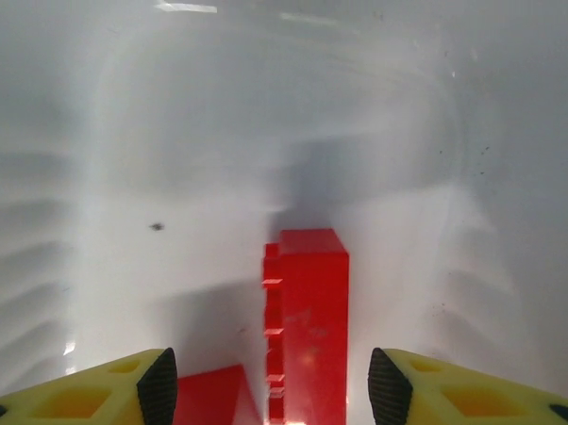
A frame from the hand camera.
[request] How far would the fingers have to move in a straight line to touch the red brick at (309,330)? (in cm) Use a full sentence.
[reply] Measured from the fingertips, the red brick at (309,330) is 1.7 centimetres away.
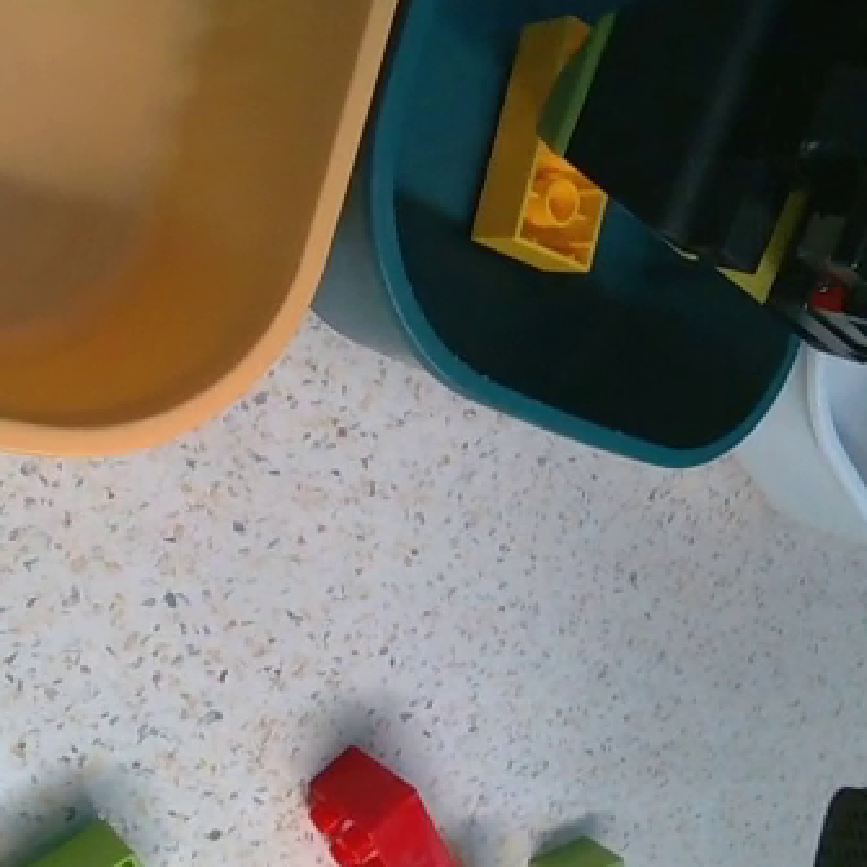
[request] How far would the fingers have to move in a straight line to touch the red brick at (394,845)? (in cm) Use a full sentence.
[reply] Measured from the fingertips, the red brick at (394,845) is 20.7 centimetres away.
